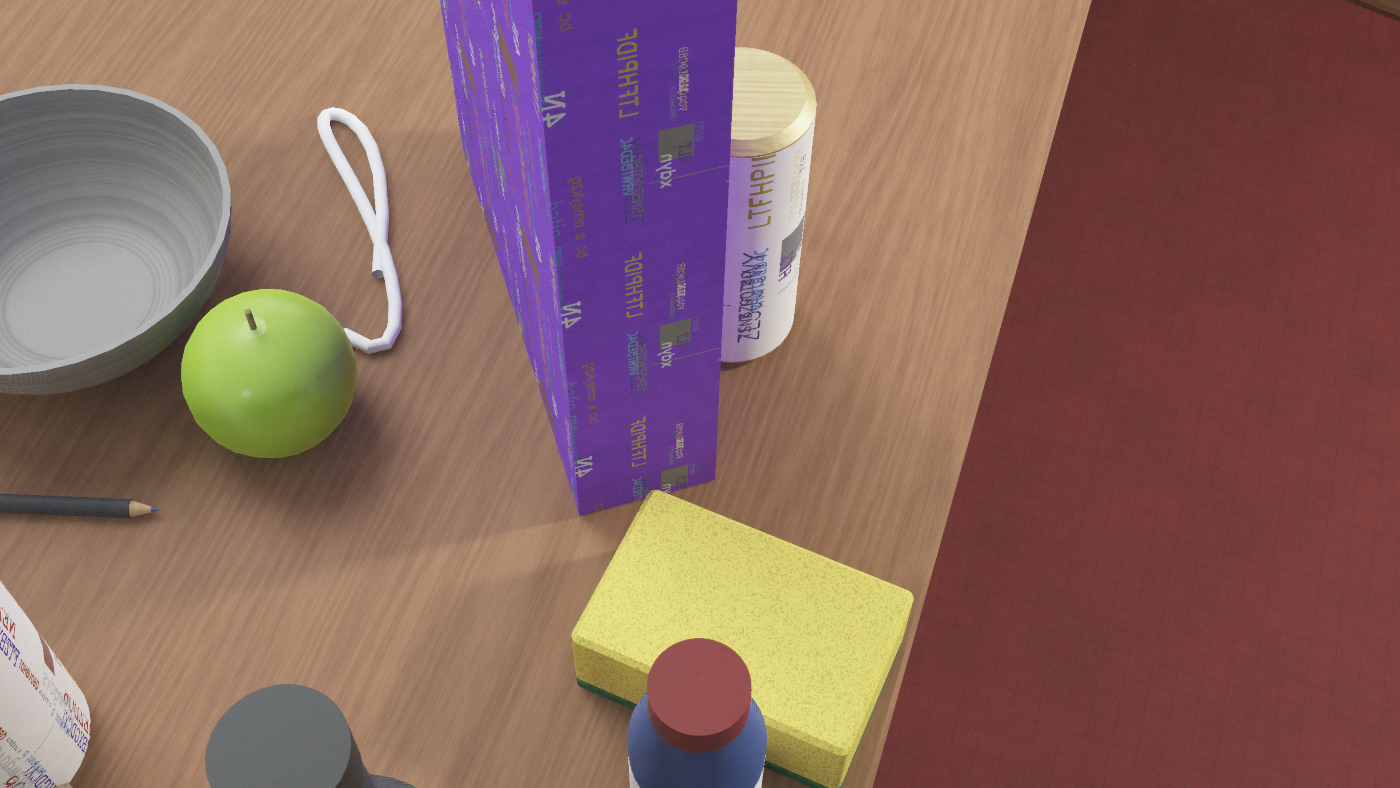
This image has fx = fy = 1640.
Please report the distance between the lens and the bottle located at (697, 721). Measure in cm. Just the number.
=> 46.1
Along the viewing direction, how far away is the sponge located at (758, 607)? Measure in cm. Just the number.
=> 57.1
I want to know how far the bottle located at (697, 721) is from the surface at (77, 91). Measure in cm. Just the number.
=> 40.5
Distance of the surface at (869, 422) from the lens? Measure in cm. Just the number.
=> 66.3
I'd like the distance from the camera to the surface at (27, 347). Measure in cm. Just the number.
=> 67.2
